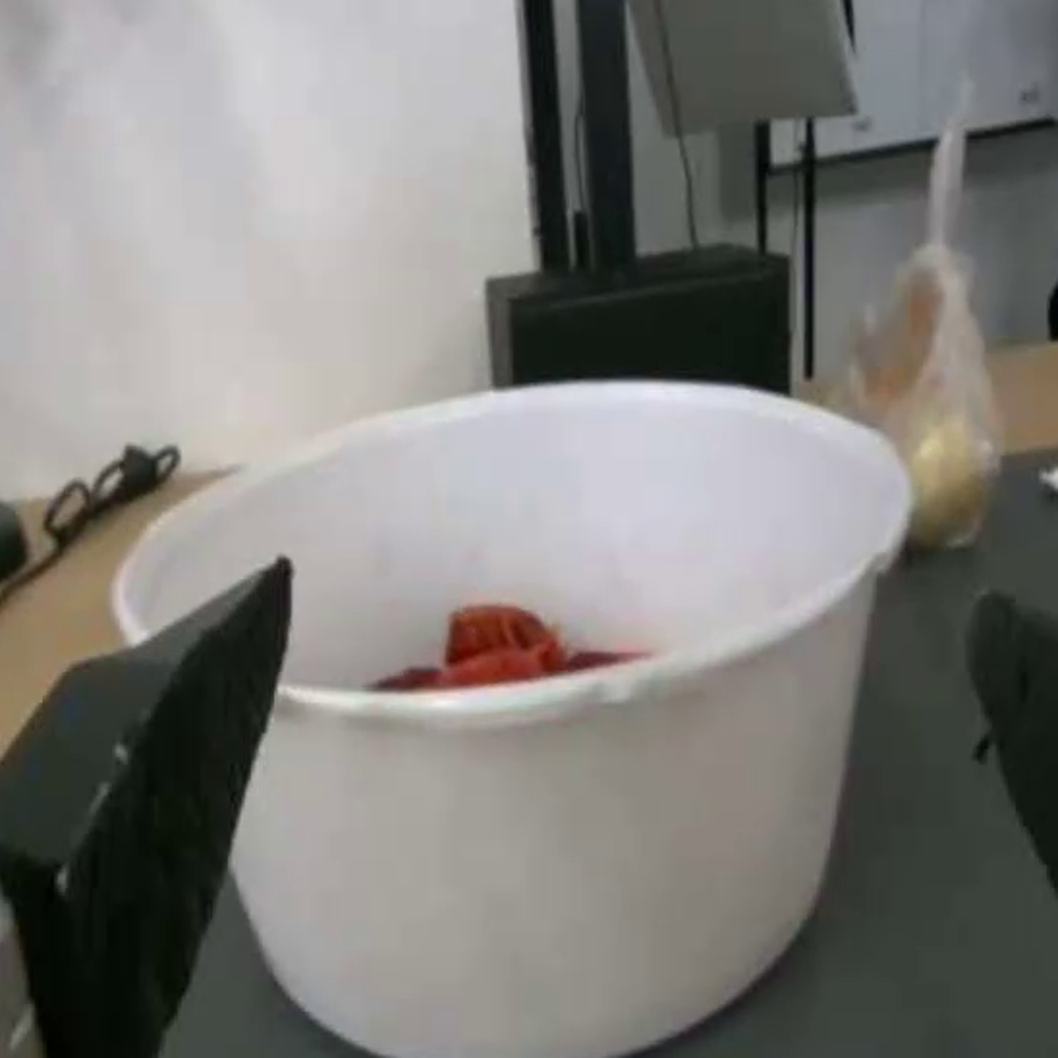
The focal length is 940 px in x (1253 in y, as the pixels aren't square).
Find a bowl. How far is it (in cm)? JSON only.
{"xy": [516, 879], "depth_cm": 21.6}
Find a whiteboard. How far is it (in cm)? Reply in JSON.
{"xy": [1012, 10], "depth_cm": 281.3}
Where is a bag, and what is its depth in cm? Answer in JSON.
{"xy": [921, 390], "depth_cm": 43.9}
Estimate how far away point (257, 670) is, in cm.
12.0
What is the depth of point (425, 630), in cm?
38.7
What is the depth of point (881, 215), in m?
3.117
